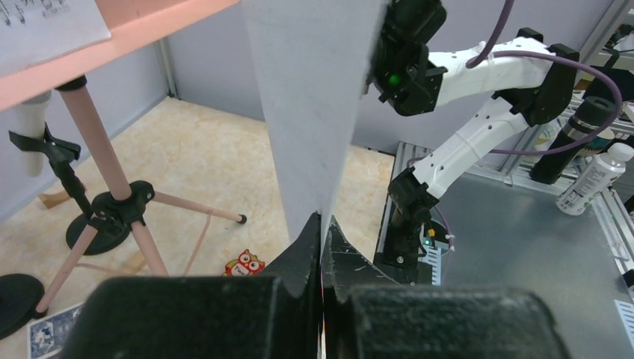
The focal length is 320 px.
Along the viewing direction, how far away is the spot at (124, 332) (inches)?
The camera is 1.2 inches from the spot at (124, 332).
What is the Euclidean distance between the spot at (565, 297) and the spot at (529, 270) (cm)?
Close to 7.4 centimetres.
